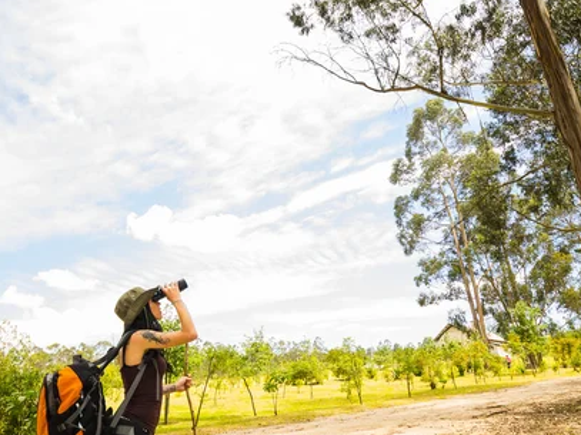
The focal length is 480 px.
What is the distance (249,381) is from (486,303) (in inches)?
820

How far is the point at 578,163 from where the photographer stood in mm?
9041

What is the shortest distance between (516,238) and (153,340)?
85.2 ft

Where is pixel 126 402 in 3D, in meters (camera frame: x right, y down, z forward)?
(-0.82, 0.93, 2.35)

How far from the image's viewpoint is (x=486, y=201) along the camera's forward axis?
53.5 feet

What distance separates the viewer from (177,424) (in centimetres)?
1667

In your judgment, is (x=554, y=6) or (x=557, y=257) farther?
(x=557, y=257)

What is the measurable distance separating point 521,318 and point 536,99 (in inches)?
761

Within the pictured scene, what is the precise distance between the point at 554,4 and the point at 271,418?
15215mm

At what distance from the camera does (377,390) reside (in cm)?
2536

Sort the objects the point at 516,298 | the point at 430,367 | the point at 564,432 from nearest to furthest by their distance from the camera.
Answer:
the point at 564,432 → the point at 430,367 → the point at 516,298

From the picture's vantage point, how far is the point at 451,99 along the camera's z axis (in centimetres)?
1063

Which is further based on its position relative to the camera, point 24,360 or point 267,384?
point 267,384

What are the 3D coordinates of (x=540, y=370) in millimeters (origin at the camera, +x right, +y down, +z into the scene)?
(15086, 9269, 29336)

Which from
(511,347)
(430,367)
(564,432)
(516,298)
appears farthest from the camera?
(516,298)

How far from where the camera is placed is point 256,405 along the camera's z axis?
21.9 m

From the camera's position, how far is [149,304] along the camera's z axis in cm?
264

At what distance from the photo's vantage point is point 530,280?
1337 inches

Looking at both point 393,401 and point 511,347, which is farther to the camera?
point 511,347

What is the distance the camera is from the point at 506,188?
16.5 m

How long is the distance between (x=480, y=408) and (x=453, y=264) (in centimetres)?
2128

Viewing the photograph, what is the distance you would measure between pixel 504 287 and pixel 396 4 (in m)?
26.7

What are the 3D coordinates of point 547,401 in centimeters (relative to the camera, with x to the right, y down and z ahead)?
(583, 420, 1101)
